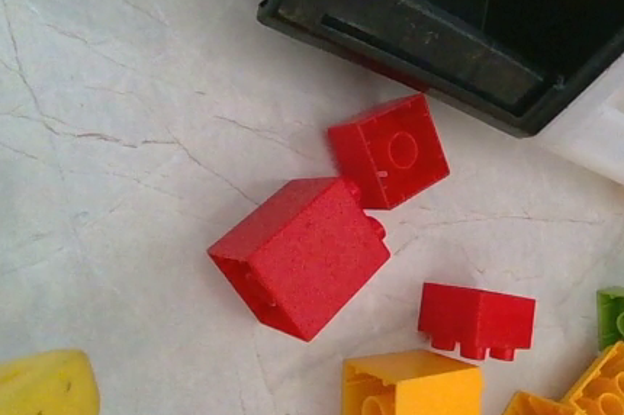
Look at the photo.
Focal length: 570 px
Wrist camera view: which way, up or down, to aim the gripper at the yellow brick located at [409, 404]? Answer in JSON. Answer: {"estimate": "down"}
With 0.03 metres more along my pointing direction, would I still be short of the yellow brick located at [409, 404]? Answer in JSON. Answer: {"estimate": true}
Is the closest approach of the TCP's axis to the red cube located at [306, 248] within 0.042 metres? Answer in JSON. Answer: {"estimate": true}
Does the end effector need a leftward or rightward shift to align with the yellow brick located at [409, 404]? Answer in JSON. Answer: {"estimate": "right"}
